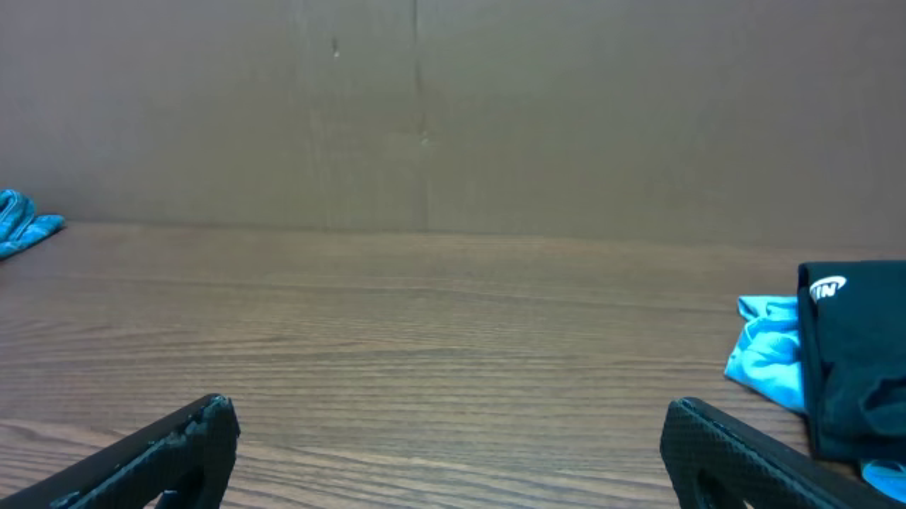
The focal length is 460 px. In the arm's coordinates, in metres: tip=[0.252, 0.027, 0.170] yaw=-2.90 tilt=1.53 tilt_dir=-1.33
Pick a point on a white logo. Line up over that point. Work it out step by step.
White logo: at (826, 287)
Spot straight below the gripper: below the image
Offset right in the image ≈ 0.290 m
Offset up in the image ≈ 0.235 m
Image right, in the arm's axes = (cos(yaw), sin(yaw)) = (cos(-2.90), sin(-2.90)) = (-0.971, -0.239)
Image up, in the arm's axes = (-sin(yaw), cos(yaw)) = (0.239, -0.971)
Move = offset right * image right + offset up * image up = 0.290 * (-0.971, -0.239) + 0.235 * (0.239, -0.971) = (-0.225, -0.297) m
New position = tip + move = (0.252, 0.027) + (-0.225, -0.297) = (0.027, -0.270) m
Length of the move = sqrt((-0.225)^2 + (-0.297)^2) = 0.373 m
Already lined up (within 0.02 m)? 0.373 >= 0.02, so no
